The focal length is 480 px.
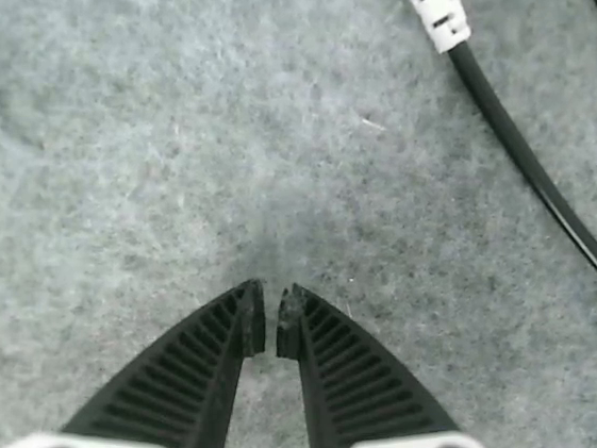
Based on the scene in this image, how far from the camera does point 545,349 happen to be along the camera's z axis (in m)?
0.145

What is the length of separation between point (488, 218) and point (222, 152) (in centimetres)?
7.6

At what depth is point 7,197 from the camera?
11.6 centimetres

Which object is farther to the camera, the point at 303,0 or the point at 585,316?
the point at 585,316

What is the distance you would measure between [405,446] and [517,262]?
0.085 meters

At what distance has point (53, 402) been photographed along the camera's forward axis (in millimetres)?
124

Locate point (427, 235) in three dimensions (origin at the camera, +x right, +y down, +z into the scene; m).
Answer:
(0.036, 0.003, 0.134)

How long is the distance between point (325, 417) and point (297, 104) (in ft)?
0.248

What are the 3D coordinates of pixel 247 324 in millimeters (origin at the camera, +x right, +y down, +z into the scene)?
(-12, 23, 110)

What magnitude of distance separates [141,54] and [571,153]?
11.9 cm

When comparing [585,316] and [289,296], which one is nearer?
[289,296]

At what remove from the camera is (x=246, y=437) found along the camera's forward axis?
13.4 centimetres

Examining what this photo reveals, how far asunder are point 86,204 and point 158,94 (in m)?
0.033

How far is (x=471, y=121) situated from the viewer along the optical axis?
132mm

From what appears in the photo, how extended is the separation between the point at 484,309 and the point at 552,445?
5.0cm

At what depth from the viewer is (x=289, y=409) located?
13.5 centimetres

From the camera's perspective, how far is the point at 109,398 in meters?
0.083

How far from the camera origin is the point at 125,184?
4.72 inches

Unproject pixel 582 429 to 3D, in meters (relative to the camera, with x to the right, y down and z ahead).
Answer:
(0.087, 0.063, 0.150)

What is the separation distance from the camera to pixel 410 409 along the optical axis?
83mm

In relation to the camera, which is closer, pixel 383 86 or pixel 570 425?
pixel 383 86
